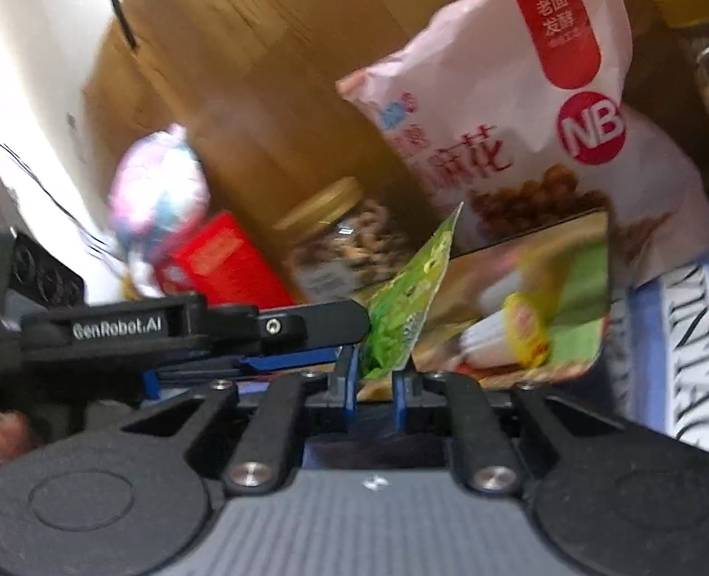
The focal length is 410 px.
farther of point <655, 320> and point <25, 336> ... point <655, 320>
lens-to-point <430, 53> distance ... 9 in
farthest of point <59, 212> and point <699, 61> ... point <59, 212>
